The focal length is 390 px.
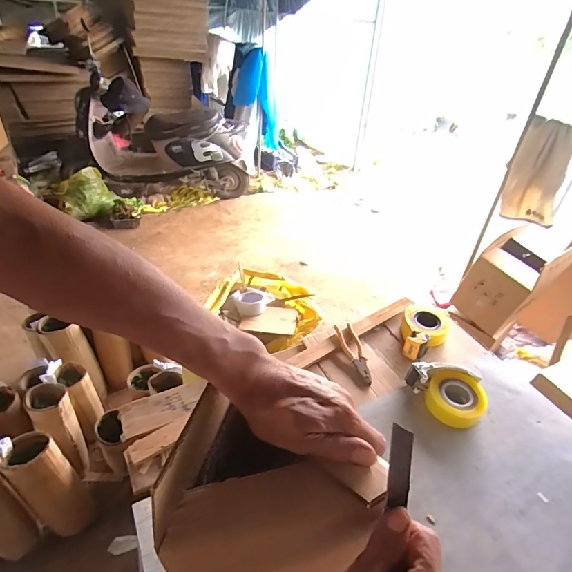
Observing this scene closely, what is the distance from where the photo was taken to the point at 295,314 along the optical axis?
1193 mm

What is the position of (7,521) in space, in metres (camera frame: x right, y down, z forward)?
(-0.814, 0.689, 1.126)

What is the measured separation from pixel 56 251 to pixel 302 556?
0.31m

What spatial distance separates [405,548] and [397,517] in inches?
0.77

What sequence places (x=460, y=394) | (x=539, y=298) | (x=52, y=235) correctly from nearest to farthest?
1. (x=52, y=235)
2. (x=460, y=394)
3. (x=539, y=298)

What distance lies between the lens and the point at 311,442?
31.2 centimetres

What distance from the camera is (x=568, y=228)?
207.3cm

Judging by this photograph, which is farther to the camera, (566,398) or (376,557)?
(566,398)

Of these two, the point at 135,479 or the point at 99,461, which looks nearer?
the point at 135,479

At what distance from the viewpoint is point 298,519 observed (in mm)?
291

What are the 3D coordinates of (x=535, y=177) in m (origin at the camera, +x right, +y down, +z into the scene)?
(0.967, -0.419, 1.494)

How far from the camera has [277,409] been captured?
12.49 inches

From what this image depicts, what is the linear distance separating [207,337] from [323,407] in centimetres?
11.3

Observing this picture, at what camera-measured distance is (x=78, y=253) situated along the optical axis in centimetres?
27.0

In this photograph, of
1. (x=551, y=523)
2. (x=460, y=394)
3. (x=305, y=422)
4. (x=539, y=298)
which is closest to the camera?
(x=305, y=422)

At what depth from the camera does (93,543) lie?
50.27 inches

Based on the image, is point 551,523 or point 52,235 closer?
point 52,235

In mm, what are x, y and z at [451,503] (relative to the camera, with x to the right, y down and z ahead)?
(316, 415, 737)

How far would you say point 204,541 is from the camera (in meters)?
0.28

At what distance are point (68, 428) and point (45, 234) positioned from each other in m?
1.28

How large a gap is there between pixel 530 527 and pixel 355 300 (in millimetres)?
1682

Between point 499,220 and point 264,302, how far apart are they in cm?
112.0

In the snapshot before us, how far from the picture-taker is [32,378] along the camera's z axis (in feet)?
4.49
